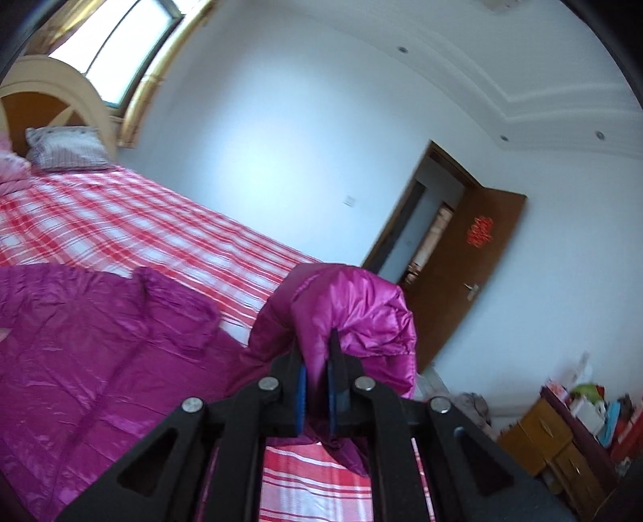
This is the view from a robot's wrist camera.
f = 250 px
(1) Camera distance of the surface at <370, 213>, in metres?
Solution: ~2.338 m
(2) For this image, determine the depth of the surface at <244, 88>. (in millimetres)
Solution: ~1788 mm
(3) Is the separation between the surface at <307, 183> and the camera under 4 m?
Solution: yes
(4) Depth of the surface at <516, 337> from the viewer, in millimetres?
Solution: ~1415 mm
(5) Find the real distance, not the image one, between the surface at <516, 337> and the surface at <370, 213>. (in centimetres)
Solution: ~177.6 cm
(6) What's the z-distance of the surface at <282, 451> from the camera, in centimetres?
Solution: ~29.7 cm
